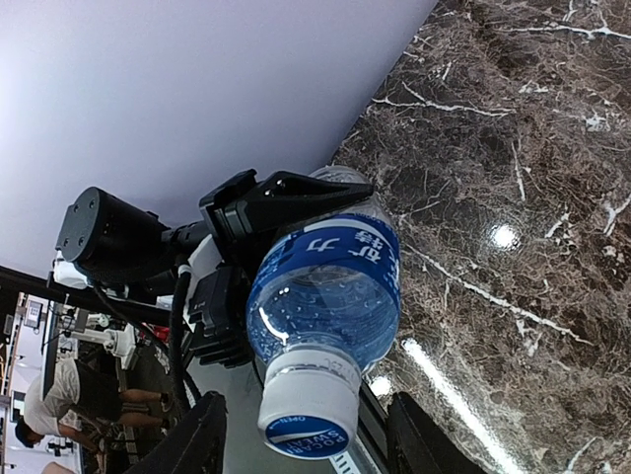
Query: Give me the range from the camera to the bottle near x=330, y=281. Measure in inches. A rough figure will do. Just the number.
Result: 5
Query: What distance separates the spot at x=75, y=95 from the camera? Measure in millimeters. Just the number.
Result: 423
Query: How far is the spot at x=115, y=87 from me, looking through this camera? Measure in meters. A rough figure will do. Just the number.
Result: 0.45
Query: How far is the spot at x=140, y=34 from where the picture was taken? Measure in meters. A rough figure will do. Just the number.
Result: 0.42
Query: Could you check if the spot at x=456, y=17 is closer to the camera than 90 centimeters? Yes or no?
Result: yes
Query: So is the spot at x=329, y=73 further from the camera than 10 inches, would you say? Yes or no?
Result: yes
